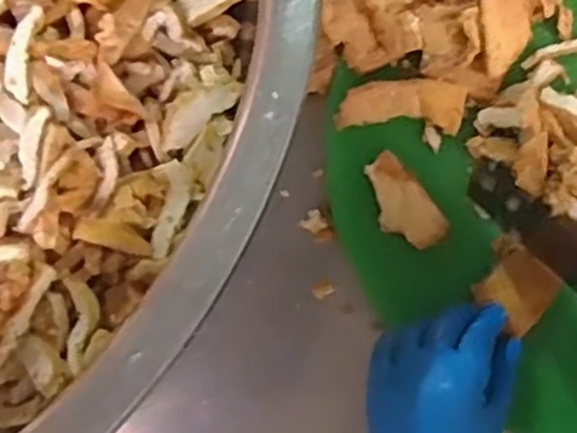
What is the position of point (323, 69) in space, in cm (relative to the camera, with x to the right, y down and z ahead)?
(2.6, -10.3, 54.6)

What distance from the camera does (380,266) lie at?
500 mm

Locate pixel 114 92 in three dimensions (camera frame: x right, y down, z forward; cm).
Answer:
(-9.6, -7.1, 46.3)

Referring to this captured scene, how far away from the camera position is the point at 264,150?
1.196 ft

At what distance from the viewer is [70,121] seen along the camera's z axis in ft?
1.527

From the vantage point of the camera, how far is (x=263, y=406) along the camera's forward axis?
20.68 inches

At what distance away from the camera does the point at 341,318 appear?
533mm

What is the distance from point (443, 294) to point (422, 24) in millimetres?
177

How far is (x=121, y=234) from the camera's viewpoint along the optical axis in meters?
0.449

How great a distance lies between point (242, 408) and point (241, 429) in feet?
0.045

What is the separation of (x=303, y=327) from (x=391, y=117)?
0.500ft

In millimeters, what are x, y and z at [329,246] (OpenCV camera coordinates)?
(29, 20, 529)

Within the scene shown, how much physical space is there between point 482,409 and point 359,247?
13.4 centimetres

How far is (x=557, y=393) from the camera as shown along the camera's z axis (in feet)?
1.565

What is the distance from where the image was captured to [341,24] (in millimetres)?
534

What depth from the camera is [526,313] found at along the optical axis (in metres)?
0.475

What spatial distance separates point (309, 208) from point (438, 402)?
0.577 feet

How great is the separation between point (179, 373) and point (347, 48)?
0.240 metres
